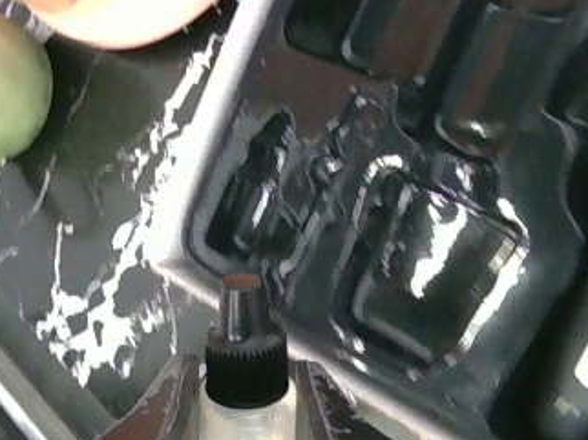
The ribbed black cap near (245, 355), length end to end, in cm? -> It measures roughly 2.6cm.
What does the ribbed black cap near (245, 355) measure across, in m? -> About 0.015m across.
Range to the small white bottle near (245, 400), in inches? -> The camera is 5.4in from the small white bottle near (245, 400).
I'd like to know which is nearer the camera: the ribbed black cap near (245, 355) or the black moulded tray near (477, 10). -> The closer one is the ribbed black cap.
